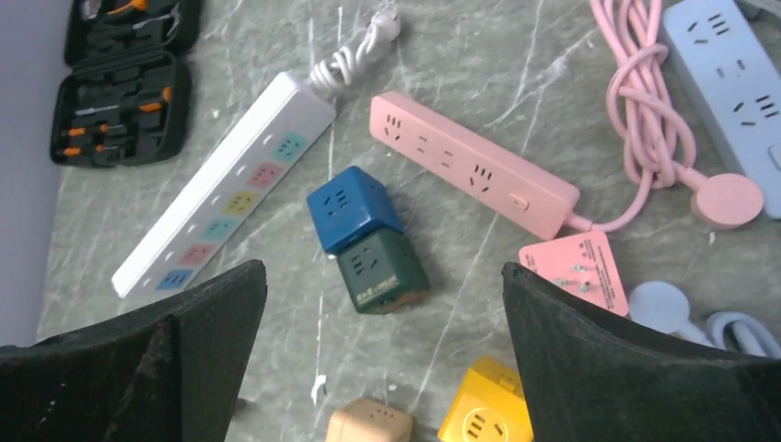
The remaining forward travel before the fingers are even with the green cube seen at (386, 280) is 9 cm.
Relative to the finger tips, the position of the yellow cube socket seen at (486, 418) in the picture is lower.
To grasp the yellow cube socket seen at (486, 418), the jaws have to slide right.
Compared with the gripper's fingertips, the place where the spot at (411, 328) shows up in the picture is lower.
